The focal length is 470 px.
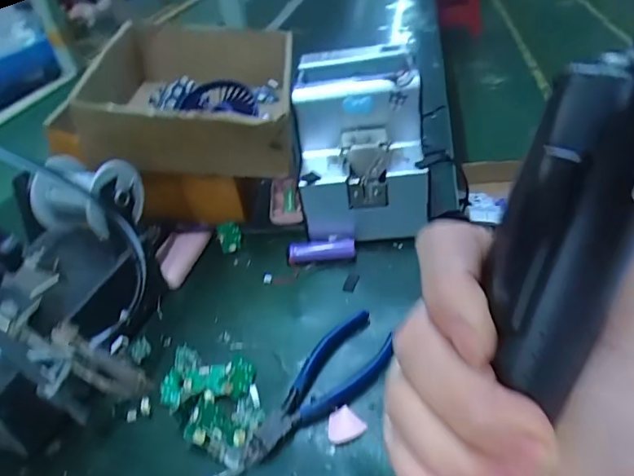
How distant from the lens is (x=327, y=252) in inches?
18.37

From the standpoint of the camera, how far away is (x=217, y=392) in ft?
1.179

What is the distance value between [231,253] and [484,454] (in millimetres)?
395

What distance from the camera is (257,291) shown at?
45.3cm

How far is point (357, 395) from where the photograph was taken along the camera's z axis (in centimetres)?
35.0

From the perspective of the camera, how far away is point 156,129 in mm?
408

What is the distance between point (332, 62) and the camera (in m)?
0.513

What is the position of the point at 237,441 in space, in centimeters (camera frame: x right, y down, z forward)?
(-5.5, 14.0, 32.2)

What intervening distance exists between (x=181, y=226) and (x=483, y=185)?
2.649ft

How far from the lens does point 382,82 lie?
443 mm

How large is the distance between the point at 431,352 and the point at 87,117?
0.377m

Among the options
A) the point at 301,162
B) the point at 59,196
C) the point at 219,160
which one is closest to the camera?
the point at 59,196

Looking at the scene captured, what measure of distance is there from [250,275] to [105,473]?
208 millimetres

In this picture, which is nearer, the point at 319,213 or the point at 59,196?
the point at 59,196

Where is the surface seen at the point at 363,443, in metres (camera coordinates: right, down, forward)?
(0.032, 0.144, 0.328)

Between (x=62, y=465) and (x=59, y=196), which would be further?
(x=59, y=196)

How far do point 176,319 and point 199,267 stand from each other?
0.240 feet

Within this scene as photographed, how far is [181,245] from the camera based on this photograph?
49.5cm

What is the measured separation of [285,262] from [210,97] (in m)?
0.217

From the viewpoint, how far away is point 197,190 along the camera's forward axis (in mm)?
529

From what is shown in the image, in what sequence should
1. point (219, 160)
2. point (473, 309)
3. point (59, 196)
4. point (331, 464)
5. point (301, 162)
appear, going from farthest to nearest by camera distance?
1. point (301, 162)
2. point (219, 160)
3. point (59, 196)
4. point (331, 464)
5. point (473, 309)

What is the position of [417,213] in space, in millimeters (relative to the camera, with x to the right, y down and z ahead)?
(100, -25, 468)

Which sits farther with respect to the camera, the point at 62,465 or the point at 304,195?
the point at 304,195
